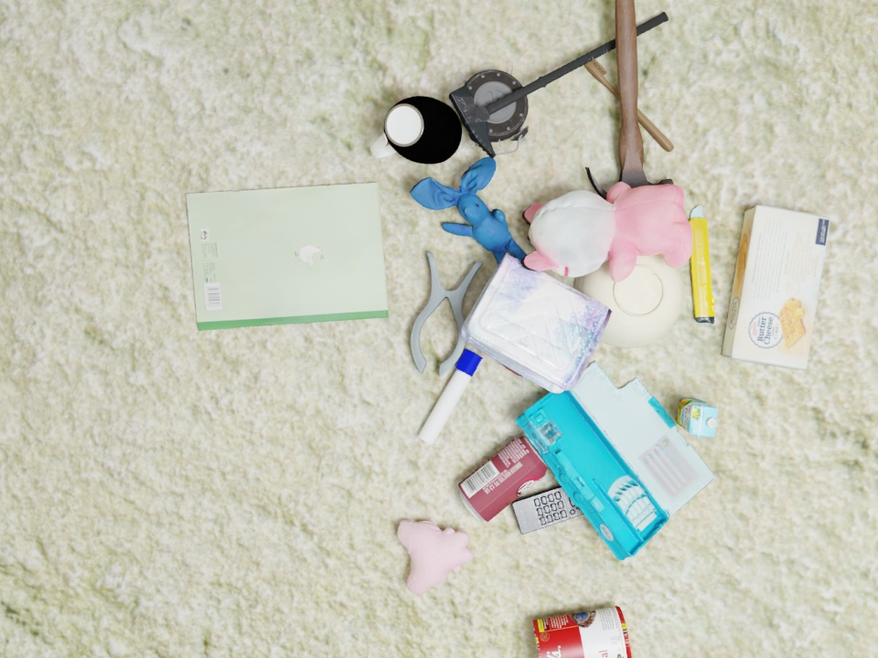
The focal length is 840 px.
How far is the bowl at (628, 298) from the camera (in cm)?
110.6
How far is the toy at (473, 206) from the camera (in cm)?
109.1
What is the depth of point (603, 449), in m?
1.08
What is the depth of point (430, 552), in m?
1.07
